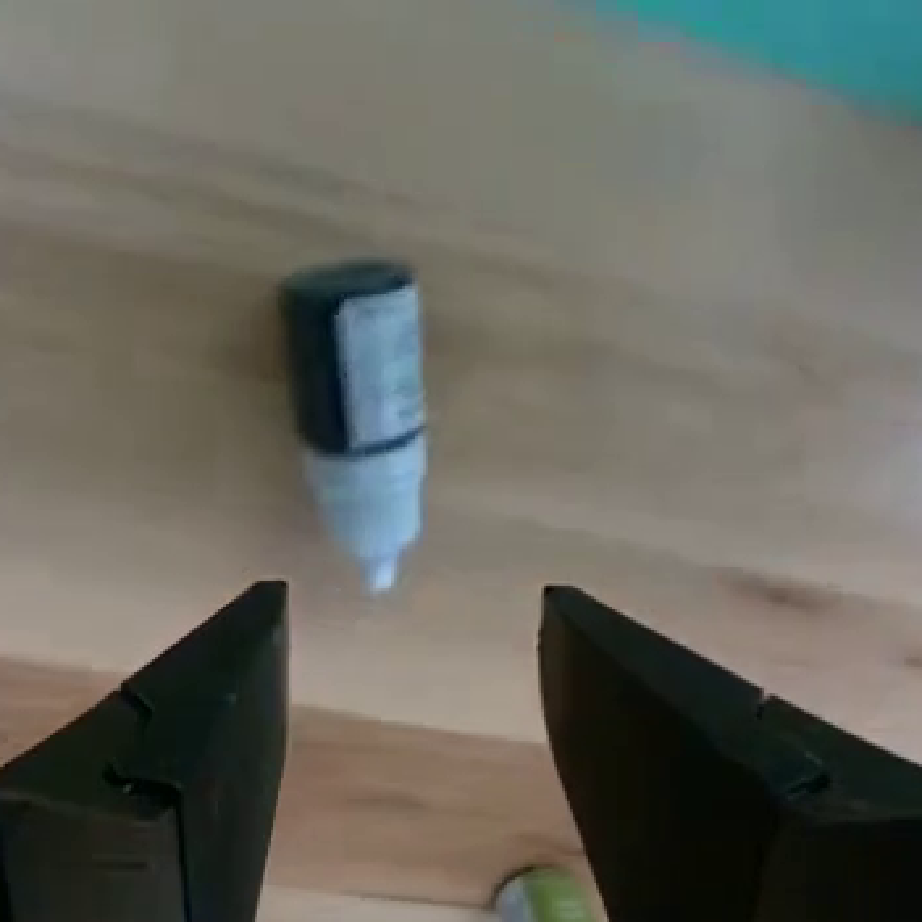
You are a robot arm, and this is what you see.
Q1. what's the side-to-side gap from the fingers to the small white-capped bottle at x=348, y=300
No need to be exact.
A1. left by 0.01 metres

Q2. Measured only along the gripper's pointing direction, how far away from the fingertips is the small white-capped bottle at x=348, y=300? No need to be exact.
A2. 0.01 metres

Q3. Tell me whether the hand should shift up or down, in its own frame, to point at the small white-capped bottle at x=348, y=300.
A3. up

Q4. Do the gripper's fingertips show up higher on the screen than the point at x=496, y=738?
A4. yes

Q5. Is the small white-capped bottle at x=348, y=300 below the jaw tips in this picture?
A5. no

